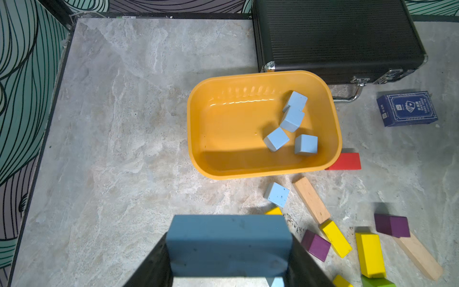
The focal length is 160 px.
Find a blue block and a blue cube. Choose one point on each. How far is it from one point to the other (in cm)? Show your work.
Blue block: pixel (215, 245), depth ≈ 7.9 cm
Blue cube: pixel (276, 194), depth ≈ 27.1 cm
Difference in the image plane ≈ 9.4 cm
Depth difference = 27.1 − 7.9 = 19.2 cm
Total distance = √(difference in the image plane² + depth difference²) = √(9.4² + 19.2²) = 21.4 cm
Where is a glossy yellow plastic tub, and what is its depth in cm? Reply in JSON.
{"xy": [235, 107], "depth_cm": 33.2}
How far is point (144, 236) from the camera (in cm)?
28.4
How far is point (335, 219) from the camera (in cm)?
29.1
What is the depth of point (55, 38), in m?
0.401
